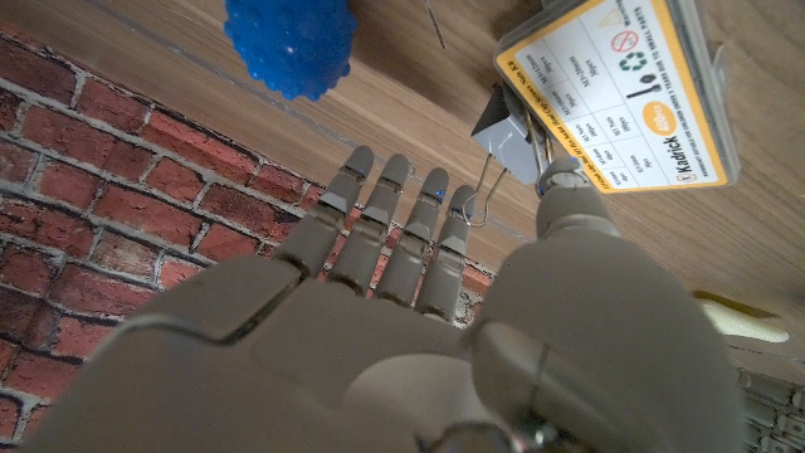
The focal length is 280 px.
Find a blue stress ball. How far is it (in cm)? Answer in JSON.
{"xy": [292, 45], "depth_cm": 12.7}
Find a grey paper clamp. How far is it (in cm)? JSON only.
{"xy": [506, 132], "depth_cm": 14.6}
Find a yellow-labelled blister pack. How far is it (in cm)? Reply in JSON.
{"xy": [625, 86], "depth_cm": 12.1}
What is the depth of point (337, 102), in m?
0.249
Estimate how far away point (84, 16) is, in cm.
28.9
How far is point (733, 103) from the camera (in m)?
0.120
